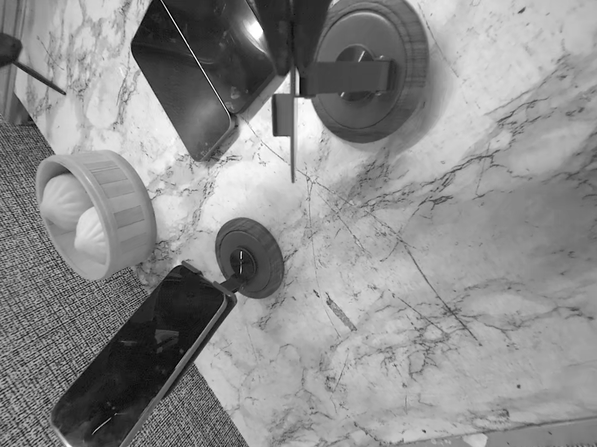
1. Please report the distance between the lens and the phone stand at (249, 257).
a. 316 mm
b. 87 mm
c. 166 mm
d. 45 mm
a. 316 mm
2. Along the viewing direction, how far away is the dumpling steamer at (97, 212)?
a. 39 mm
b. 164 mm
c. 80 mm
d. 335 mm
d. 335 mm
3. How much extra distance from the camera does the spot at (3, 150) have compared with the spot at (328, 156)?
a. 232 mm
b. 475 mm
a. 232 mm
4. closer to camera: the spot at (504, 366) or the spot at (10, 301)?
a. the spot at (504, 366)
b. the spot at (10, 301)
a. the spot at (504, 366)
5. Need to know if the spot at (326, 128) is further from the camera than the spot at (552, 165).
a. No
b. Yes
b. Yes
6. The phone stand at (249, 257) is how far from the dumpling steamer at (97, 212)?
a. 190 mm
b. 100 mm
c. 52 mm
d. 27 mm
a. 190 mm
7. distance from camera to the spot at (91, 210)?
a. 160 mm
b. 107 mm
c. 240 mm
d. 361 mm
d. 361 mm
